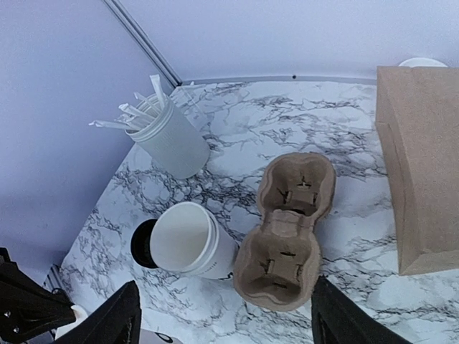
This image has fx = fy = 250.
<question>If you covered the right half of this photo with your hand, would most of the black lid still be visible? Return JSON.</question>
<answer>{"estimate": "yes"}</answer>
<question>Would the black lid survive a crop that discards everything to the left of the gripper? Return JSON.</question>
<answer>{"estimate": "no"}</answer>
